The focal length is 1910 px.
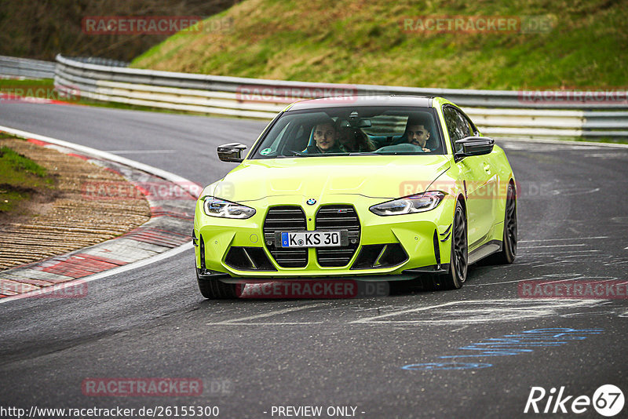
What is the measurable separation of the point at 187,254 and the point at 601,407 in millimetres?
10701

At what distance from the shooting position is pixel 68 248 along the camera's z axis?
19312 mm

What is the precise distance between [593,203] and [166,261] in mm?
8590

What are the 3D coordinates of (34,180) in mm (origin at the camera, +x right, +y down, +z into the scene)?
(-3767, -386, 25703)

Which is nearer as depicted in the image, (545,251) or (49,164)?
(545,251)

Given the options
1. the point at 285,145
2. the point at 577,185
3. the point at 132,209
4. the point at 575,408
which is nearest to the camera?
the point at 575,408

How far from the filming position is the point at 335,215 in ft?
46.7

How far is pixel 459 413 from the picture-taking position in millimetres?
8992

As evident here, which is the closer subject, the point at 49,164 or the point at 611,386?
the point at 611,386

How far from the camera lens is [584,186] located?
95.1ft

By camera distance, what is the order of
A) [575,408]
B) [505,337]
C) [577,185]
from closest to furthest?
[575,408] < [505,337] < [577,185]

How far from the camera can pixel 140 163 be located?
105ft

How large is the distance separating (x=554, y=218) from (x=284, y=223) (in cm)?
962

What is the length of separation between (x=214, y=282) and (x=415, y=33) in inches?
2043

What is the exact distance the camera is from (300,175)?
15.1 metres

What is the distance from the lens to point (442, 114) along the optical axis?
17.2 metres

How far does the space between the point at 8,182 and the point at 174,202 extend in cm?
219

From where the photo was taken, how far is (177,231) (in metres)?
21.9

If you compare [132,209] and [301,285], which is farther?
[132,209]

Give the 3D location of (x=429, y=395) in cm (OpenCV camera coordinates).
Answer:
(58, 93, 958)

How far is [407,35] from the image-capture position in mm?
66375

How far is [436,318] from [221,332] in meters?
1.48

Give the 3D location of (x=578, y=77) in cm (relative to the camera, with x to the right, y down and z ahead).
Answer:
(725, -363, 5244)
